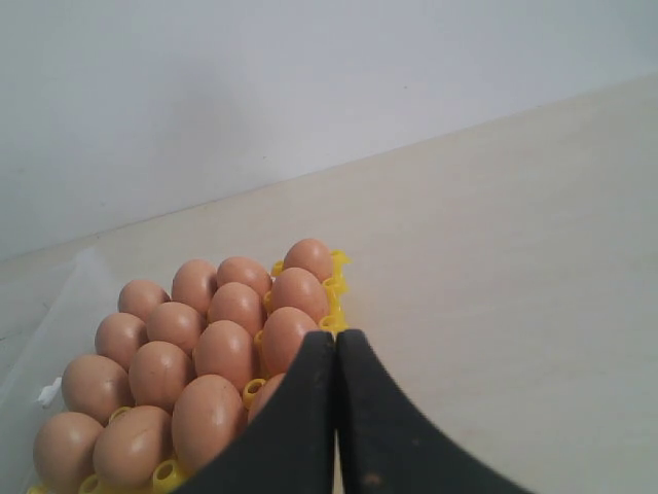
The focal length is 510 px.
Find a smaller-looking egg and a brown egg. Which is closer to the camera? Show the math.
Smaller-looking egg: pixel (140, 295), depth ≈ 43.2 cm
Brown egg: pixel (95, 381), depth ≈ 35.2 cm
Comparison: 35.2 < 43.2
Closer: brown egg
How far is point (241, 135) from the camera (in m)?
0.682
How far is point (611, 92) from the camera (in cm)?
64.7
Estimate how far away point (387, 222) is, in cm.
54.2
